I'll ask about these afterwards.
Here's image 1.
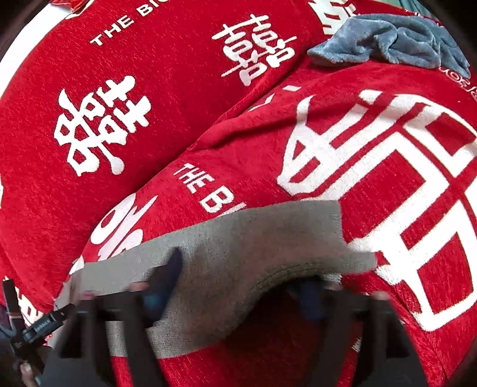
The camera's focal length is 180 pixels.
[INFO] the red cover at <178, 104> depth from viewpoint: 0.278 m
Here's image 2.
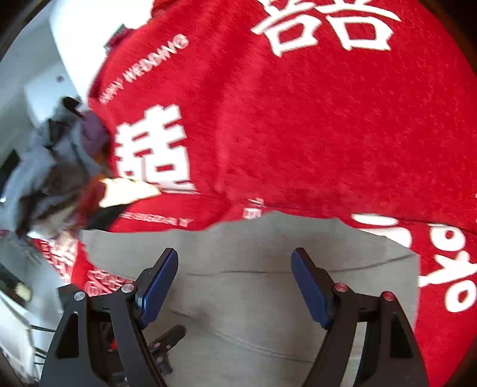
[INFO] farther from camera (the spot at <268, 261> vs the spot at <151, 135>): the spot at <151, 135>
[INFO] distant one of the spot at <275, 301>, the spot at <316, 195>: the spot at <316, 195>
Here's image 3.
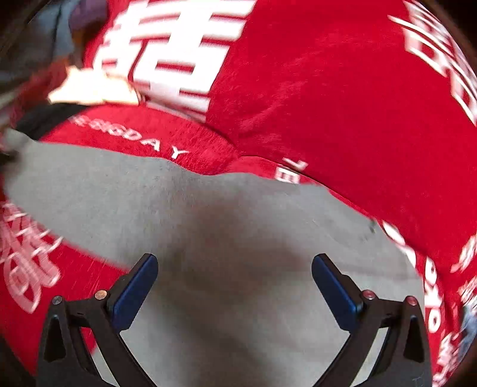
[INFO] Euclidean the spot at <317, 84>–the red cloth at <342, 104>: 0.041 m
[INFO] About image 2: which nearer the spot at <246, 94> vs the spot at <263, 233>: the spot at <246, 94>
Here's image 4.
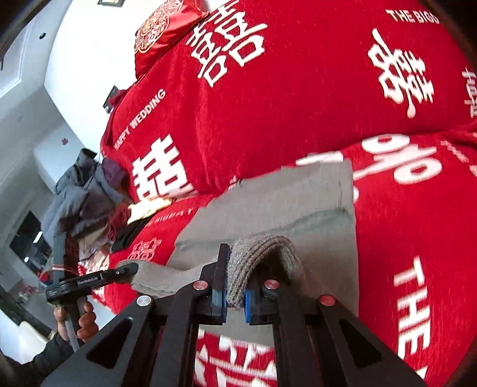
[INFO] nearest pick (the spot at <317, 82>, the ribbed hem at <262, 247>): the ribbed hem at <262, 247>
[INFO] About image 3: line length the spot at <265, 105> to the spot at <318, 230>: 0.185 m
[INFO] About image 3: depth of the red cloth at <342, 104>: 0.181 m
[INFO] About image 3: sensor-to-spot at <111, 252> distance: 0.142 m
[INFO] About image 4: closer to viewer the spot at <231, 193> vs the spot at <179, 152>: the spot at <231, 193>
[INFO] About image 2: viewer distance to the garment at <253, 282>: 0.272 m
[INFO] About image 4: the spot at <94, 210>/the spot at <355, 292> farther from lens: the spot at <94, 210>
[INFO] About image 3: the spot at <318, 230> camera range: 0.215 m
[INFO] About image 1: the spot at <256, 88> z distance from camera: 0.307 m
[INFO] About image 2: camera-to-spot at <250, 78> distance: 0.262 m
